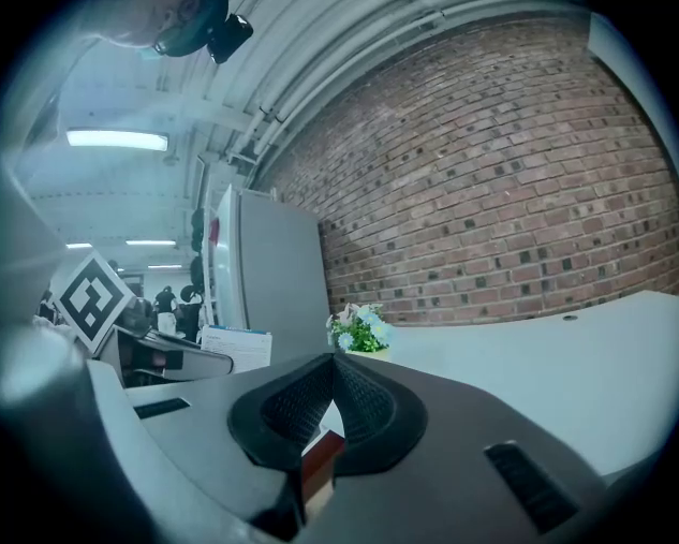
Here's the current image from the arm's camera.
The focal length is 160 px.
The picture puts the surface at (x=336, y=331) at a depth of 0.398m.
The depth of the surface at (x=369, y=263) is 0.839m.
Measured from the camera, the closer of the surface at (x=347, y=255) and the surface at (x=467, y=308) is the surface at (x=467, y=308).
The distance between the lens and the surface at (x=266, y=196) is 1.308m.
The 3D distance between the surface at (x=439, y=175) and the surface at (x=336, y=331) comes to 0.749m.
